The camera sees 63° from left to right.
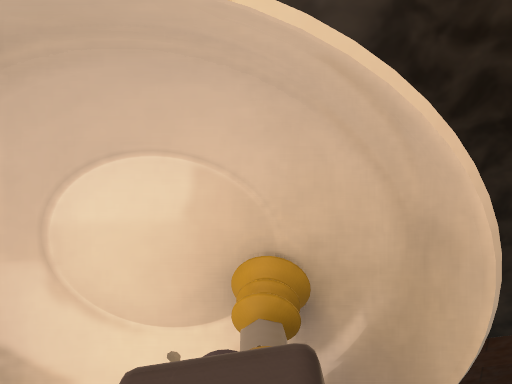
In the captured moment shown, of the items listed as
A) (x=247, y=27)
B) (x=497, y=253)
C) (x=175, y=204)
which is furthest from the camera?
(x=175, y=204)

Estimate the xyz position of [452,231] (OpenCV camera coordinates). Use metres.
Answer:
(0.041, 0.008, 0.087)

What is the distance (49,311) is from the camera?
132mm

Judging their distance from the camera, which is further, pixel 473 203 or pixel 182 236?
pixel 182 236

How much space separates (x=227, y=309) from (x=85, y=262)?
4.7 centimetres

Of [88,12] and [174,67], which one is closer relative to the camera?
[88,12]

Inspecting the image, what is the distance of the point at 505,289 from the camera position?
1.781ft

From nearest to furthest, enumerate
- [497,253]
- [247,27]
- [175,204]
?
1. [247,27]
2. [497,253]
3. [175,204]

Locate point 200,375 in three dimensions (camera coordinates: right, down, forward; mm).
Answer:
(-8, 27, 62)

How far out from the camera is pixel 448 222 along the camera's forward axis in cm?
8.7

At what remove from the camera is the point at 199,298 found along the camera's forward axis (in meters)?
0.135

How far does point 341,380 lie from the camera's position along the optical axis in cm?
13.5

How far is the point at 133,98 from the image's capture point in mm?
93

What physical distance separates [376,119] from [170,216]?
0.064 m

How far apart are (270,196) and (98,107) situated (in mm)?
48

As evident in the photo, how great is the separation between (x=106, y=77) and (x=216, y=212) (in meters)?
0.046

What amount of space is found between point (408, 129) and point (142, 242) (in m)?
0.082

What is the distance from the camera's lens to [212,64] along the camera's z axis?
8.5 cm

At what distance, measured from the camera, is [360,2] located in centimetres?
35.4

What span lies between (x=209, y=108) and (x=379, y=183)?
0.044 metres

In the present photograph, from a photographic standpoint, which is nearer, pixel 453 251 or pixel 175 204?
pixel 453 251

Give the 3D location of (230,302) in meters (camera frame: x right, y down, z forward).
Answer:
(-0.008, 0.036, 0.137)

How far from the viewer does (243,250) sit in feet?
0.409
